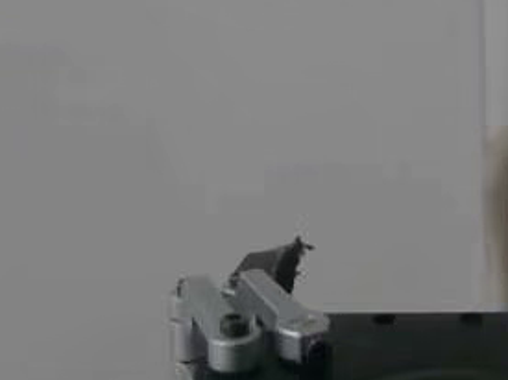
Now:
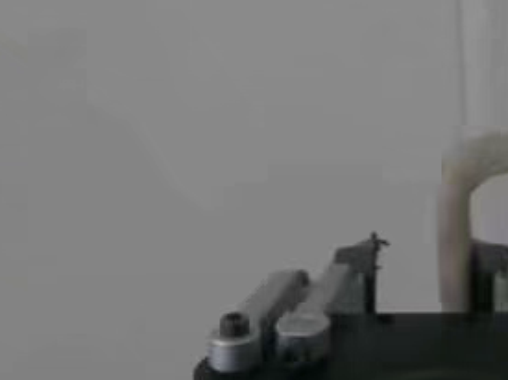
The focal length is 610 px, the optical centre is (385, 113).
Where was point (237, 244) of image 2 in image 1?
[270, 232]
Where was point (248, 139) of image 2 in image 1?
[283, 134]
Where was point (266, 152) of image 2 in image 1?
[299, 147]
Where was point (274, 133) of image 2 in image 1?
[307, 130]
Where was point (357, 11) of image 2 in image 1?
[386, 19]
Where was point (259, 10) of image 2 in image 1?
[296, 15]
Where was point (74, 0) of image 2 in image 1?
[128, 3]
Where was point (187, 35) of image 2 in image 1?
[229, 38]
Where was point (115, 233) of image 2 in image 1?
[158, 219]
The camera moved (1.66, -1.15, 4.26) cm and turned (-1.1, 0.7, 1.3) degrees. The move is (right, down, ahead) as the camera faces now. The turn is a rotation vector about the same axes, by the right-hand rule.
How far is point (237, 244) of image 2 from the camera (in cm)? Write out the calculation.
Same point in image 1: (270, 232)
Lens distortion: small
With the camera's turn undone = (270, 232) rotated by (1.1, -0.7, -1.3) degrees = (265, 223)
Shift in x = 265 - 237 = 28 px
Pixels from centre = 265 - 385 = -120 px
Depth = (focal length * move right - pixels from centre * move ahead) / shift = (610 * 1.66 - (-120) * 4.26) / 28 = (1012.6 - (-511.2)) / 28 = 1523.8 / 28 = 54.4 cm
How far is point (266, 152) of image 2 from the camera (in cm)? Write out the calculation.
Same point in image 1: (299, 147)
Lens distortion: small
With the camera's turn undone = (299, 147) rotated by (1.1, -0.7, -1.3) degrees = (292, 137)
Shift in x = 292 - 266 = 26 px
Pixels from centre = 292 - 385 = -93 px
Depth = (focal length * move right - pixels from centre * move ahead) / shift = (610 * 1.66 - (-93) * 4.26) / 26 = (1012.6 - (-396.18)) / 26 = 1408.78 / 26 = 54.2 cm
